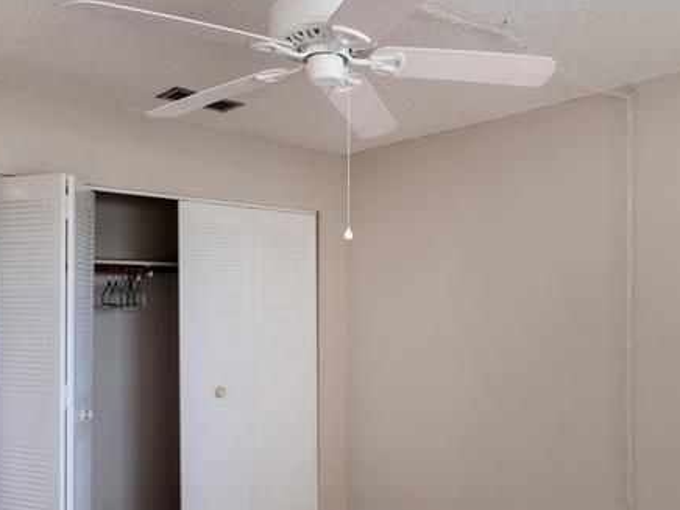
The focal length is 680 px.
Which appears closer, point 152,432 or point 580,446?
point 580,446

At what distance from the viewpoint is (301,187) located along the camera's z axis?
14.6ft

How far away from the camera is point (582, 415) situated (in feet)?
10.3

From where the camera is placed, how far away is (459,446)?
374 centimetres

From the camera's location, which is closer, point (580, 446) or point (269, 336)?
point (580, 446)

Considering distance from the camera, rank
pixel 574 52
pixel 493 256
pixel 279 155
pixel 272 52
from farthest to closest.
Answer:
pixel 279 155 > pixel 493 256 > pixel 574 52 > pixel 272 52

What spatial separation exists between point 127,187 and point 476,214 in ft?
6.09

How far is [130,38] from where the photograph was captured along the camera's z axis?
2.78m

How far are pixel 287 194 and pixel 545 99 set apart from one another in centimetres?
175

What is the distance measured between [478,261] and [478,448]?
104cm

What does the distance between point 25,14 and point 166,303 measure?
2204mm

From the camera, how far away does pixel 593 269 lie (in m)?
3.14

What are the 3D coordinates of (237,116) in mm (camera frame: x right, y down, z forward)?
(-515, -722, 3836)

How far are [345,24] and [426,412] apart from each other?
281cm

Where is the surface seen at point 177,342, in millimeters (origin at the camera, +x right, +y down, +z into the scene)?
(-996, 574, 4437)

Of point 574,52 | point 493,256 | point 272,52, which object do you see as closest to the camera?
point 272,52

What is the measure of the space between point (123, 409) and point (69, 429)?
4.16ft

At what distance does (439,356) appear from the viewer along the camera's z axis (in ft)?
12.8

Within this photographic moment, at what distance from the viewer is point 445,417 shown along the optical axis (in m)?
3.84

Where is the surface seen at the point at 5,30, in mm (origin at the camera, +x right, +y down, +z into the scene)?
(-1202, -806, 2782)

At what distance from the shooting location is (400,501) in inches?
161

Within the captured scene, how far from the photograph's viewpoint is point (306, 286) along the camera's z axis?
4.45 m
